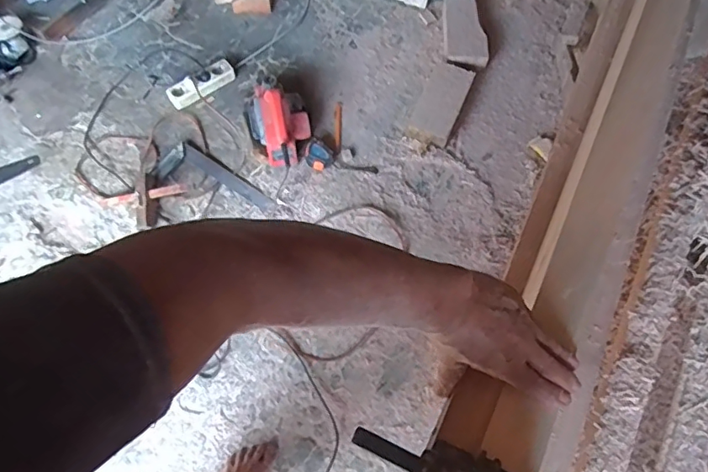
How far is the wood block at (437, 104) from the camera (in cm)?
157.5
